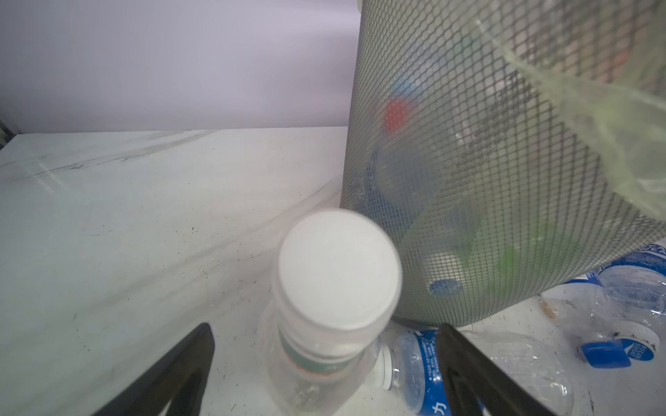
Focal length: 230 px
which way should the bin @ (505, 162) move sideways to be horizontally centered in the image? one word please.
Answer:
Left
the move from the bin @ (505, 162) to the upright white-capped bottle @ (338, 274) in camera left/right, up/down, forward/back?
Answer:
Left by 7.5cm, down by 3.6cm, back by 3.6cm
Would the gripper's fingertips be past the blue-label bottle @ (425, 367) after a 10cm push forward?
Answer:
Yes
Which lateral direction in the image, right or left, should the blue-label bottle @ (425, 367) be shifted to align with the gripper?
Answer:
Left
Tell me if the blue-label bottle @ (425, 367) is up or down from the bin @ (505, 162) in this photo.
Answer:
Down
